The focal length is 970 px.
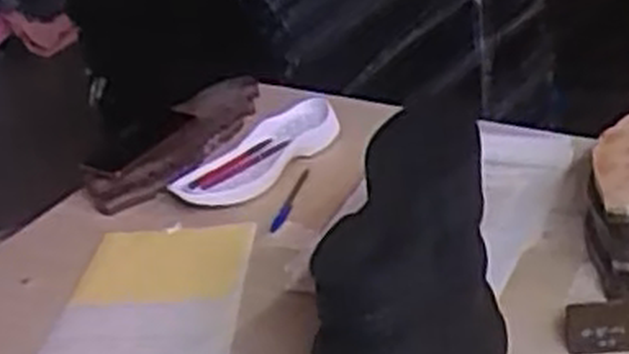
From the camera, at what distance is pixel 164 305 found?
1.11 m

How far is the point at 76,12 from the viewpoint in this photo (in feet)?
6.96

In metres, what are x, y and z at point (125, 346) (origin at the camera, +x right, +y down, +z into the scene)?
(-0.212, 0.190, 1.088)

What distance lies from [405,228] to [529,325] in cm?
26.7

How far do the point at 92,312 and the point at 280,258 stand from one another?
23.0cm

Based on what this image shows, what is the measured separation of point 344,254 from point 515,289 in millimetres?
334

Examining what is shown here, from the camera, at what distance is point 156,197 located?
1.30m

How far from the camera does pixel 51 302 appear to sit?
119.6cm

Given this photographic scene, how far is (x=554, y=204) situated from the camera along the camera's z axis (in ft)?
3.75

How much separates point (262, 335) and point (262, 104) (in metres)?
0.56

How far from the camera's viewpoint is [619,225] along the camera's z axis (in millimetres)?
919

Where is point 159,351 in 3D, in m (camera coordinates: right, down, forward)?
(-0.170, 0.192, 1.064)

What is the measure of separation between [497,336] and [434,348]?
0.536 ft

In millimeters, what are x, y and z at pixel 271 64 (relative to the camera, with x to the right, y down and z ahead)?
(-80, -207, 1812)

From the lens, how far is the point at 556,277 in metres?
1.02

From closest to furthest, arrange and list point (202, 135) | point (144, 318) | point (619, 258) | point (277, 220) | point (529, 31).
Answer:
point (619, 258)
point (144, 318)
point (277, 220)
point (202, 135)
point (529, 31)

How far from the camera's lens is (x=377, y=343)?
0.72 metres

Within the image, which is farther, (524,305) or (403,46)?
(403,46)

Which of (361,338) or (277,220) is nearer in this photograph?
(361,338)

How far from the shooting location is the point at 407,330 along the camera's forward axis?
0.76 meters

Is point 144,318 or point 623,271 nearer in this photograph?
point 623,271

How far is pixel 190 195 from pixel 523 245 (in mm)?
443

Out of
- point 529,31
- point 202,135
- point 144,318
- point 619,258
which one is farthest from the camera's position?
point 529,31
